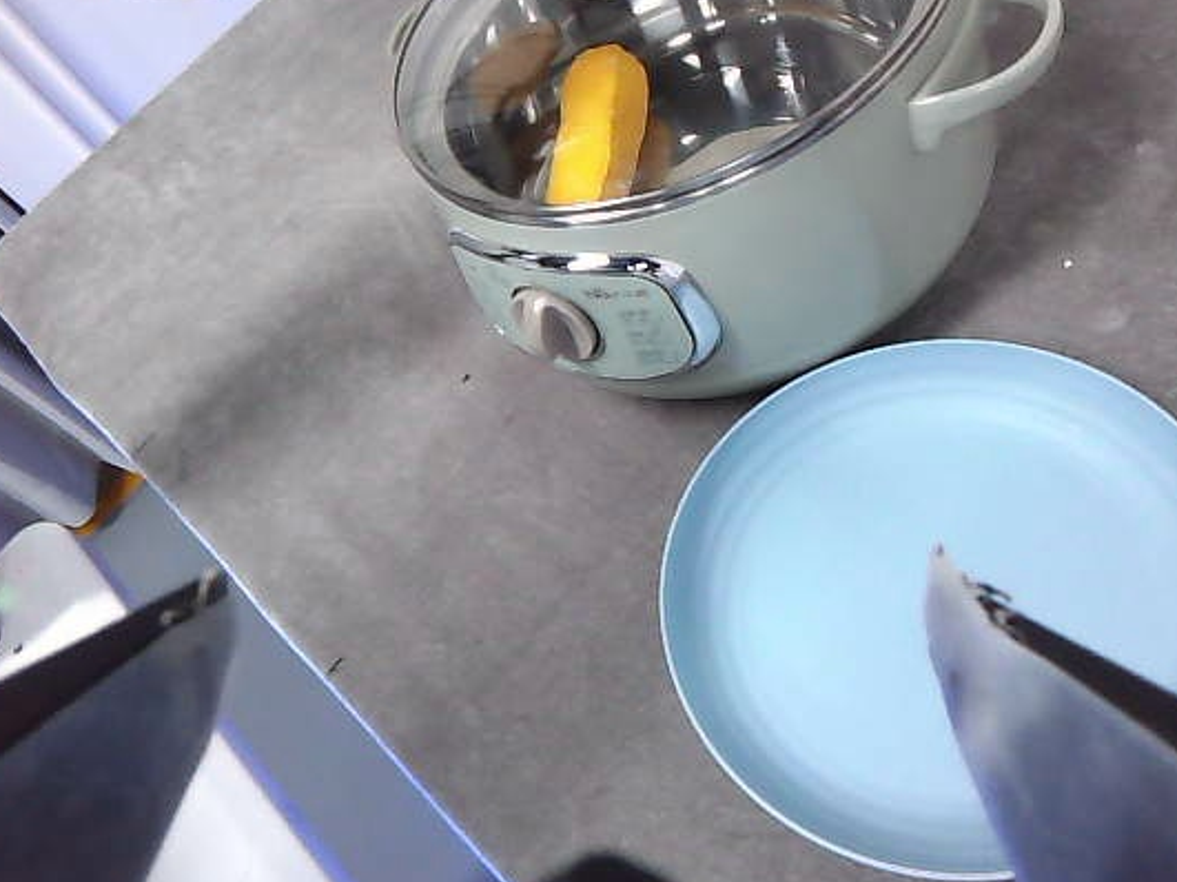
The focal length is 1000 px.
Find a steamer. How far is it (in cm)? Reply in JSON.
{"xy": [750, 211], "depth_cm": 35.0}
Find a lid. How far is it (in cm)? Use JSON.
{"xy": [683, 34], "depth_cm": 50.0}
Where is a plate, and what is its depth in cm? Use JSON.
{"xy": [838, 583], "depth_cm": 38.4}
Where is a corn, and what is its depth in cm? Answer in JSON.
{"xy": [595, 125], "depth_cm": 47.0}
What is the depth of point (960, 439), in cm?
39.7
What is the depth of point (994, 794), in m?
0.116
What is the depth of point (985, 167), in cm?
41.5
